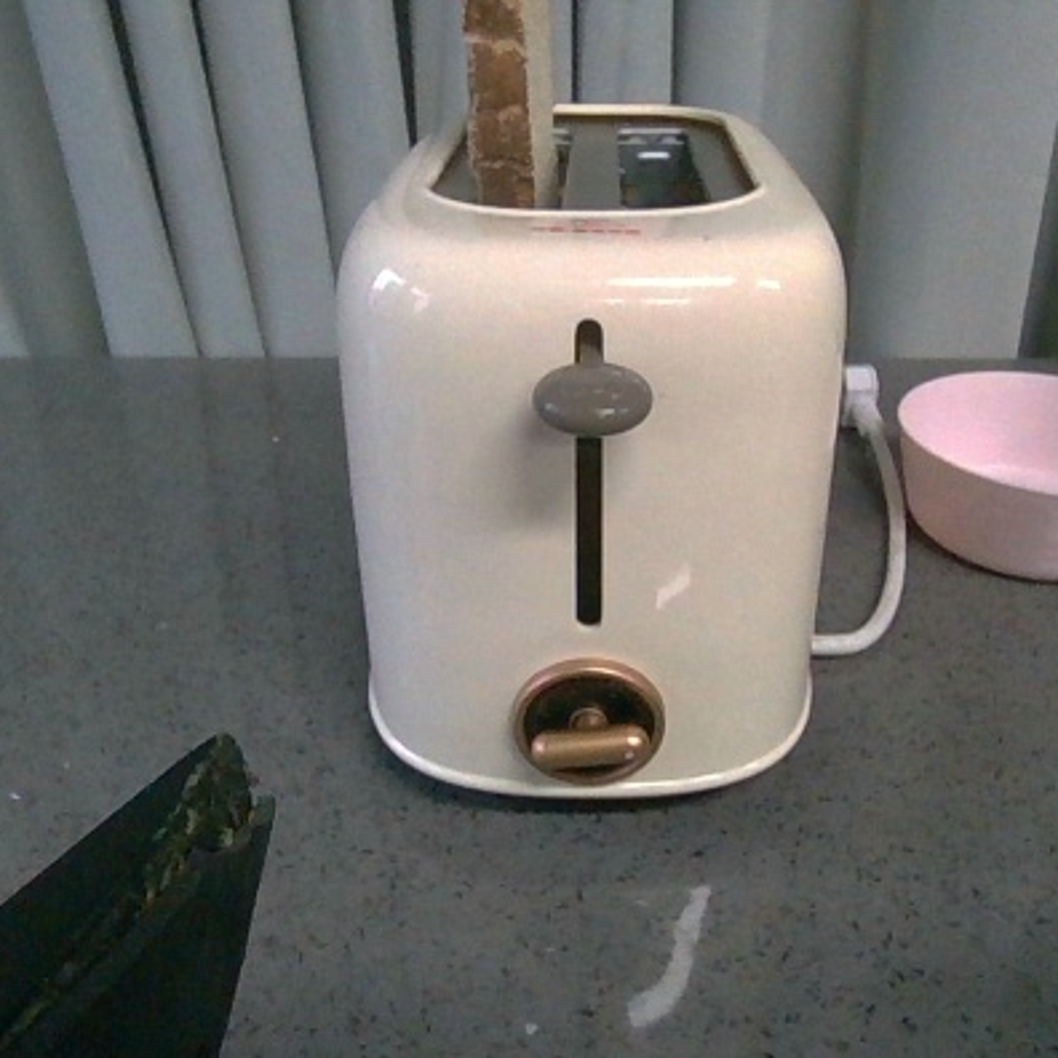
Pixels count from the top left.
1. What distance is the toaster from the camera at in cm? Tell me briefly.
21.5 centimetres or so.
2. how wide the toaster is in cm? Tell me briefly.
Maybe 11.9 centimetres.
